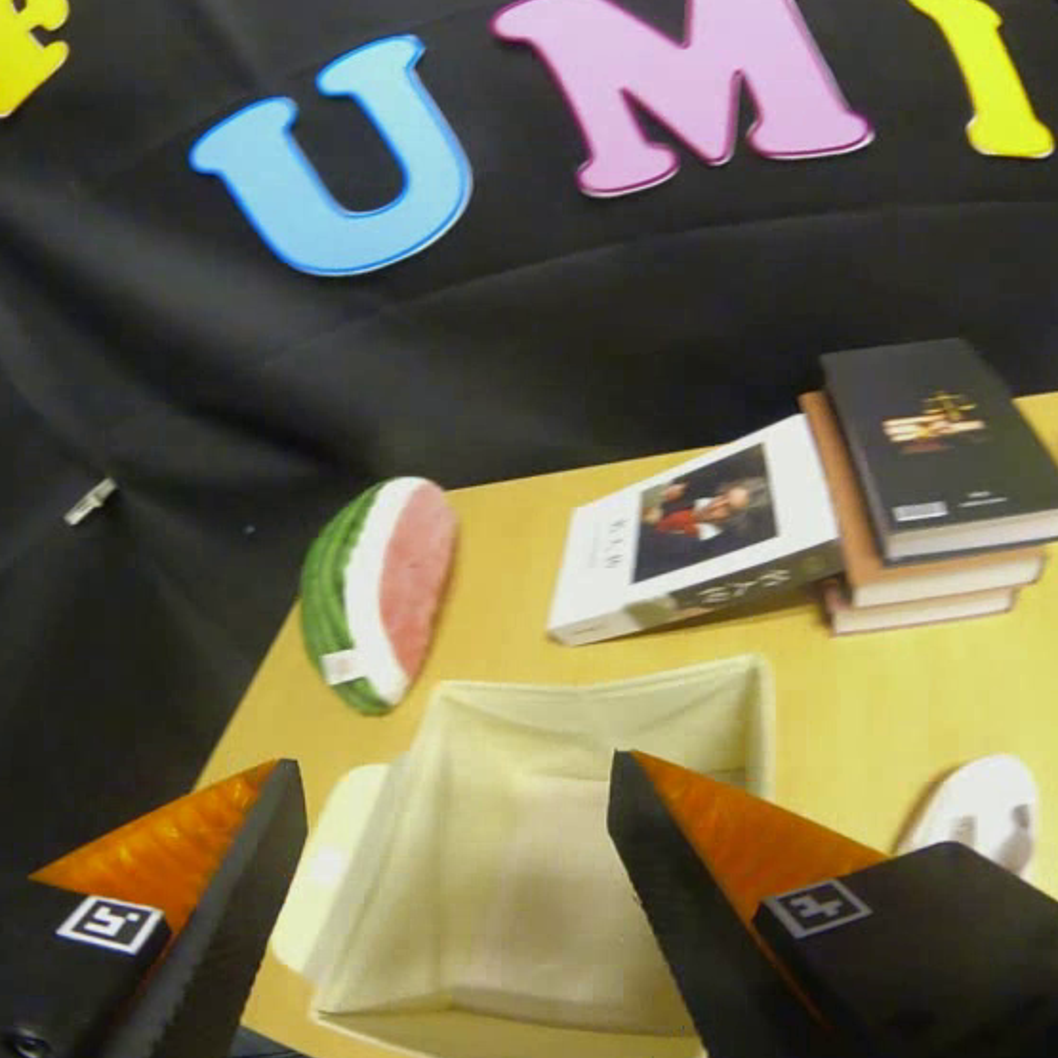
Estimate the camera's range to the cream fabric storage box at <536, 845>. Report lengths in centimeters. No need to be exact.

It's about 40 centimeters away.

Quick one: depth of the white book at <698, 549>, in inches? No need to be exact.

19 inches from the camera.

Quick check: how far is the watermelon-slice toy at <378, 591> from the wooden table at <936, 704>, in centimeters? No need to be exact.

That's roughly 52 centimeters.

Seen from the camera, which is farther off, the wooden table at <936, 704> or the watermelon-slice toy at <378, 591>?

The watermelon-slice toy is further.

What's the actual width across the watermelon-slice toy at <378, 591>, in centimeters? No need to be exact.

Something like 15 centimeters.

